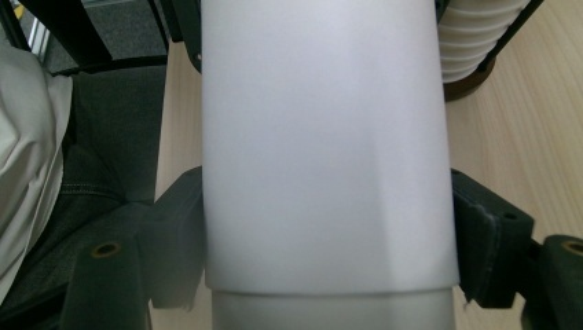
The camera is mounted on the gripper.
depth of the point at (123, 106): 35.3 centimetres
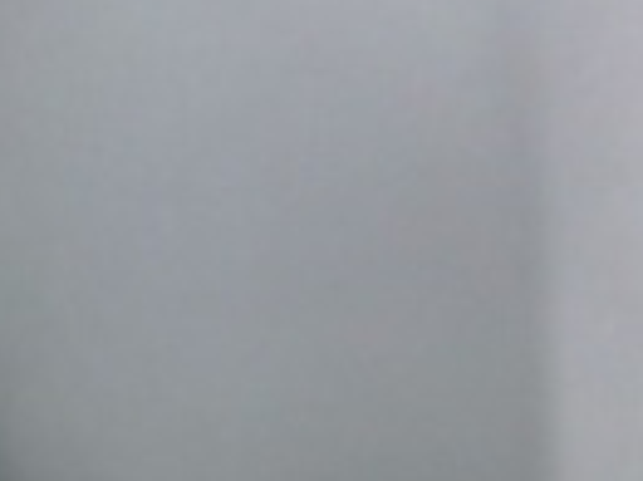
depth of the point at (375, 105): 6.6 centimetres
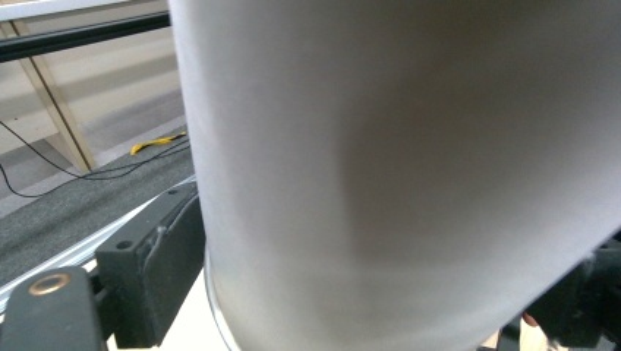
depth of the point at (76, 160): 137.4 centimetres
